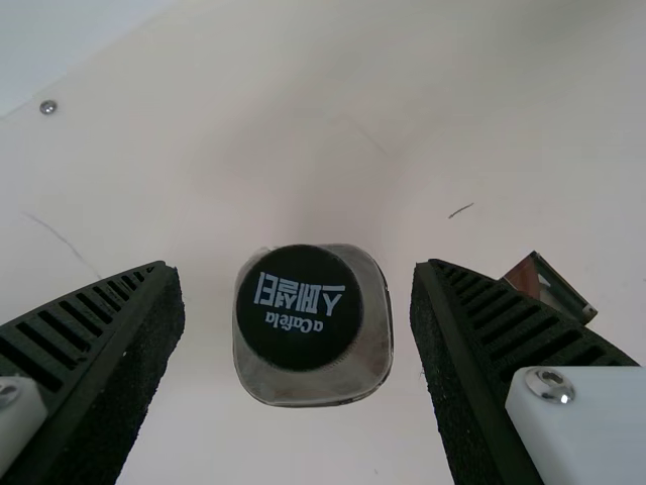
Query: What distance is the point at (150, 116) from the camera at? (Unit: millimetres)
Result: 334 millimetres
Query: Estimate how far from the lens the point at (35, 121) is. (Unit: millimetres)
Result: 337 millimetres
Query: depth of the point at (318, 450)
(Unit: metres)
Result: 0.256 metres
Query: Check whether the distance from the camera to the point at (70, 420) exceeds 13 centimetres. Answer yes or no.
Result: no
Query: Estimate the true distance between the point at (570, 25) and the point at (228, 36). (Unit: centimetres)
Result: 30.5 centimetres
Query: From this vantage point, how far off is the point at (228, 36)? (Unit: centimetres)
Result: 35.5 centimetres
